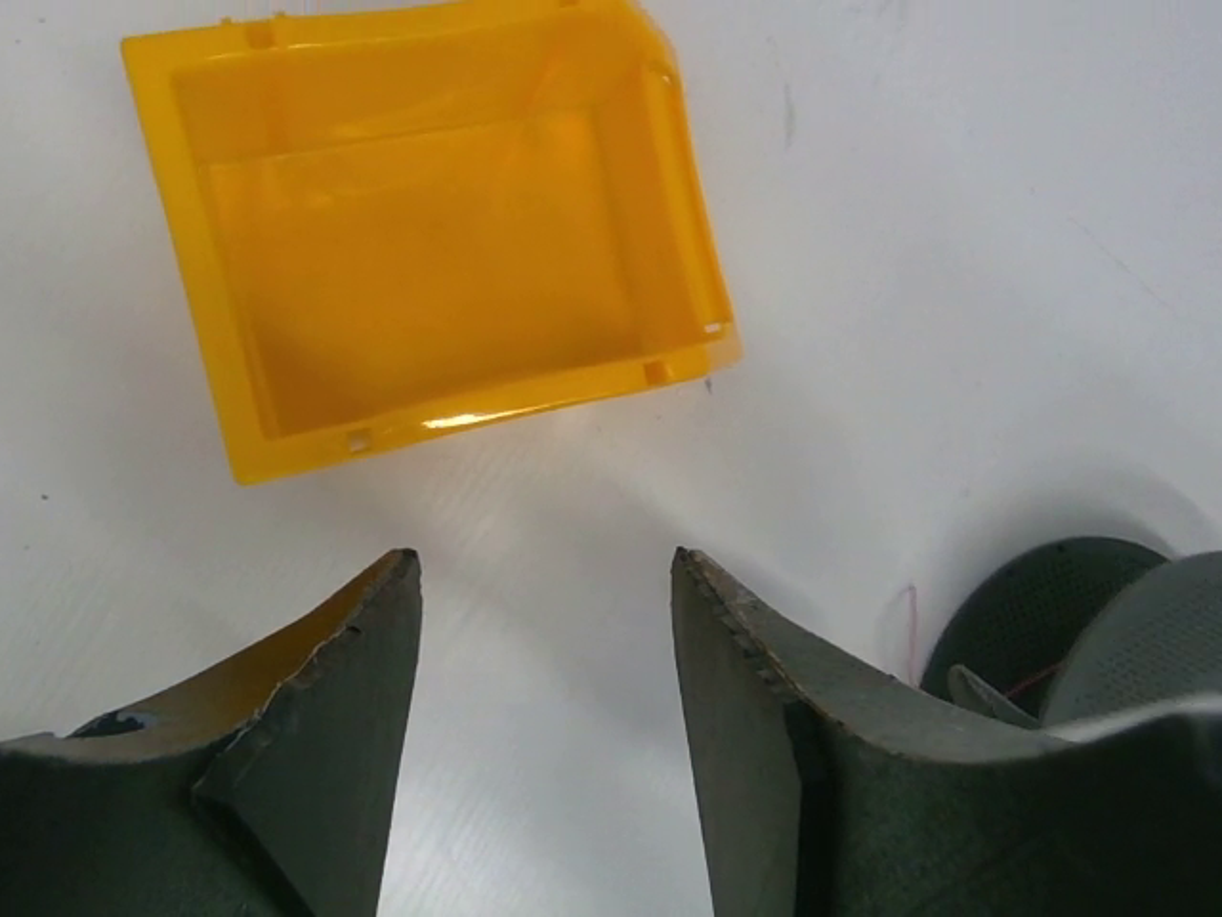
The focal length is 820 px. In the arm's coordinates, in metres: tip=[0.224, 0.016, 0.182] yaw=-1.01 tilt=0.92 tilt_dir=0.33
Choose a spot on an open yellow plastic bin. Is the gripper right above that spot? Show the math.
Open yellow plastic bin: pixel (426, 230)
Where the gripper would land: (422, 533)
Offset right in the image ≈ 0.000 m
Offset up in the image ≈ 0.115 m
Image right, in the arm's axes = (cos(yaw), sin(yaw)) = (cos(-1.01), sin(-1.01)) = (0.532, -0.847)
Image up, in the arm's axes = (-sin(yaw), cos(yaw)) = (0.847, 0.532)
Move = offset right × image right + offset up × image up = 0.000 × (0.532, -0.847) + 0.115 × (0.847, 0.532) = (0.097, 0.061) m
Goal = tip + move = (0.224, 0.016) + (0.097, 0.061) = (0.321, 0.077) m
Distance to move = √(0.097² + 0.061²) = 0.115 m
Lined up (within 0.02 m)? 0.115 ≥ 0.02, so no
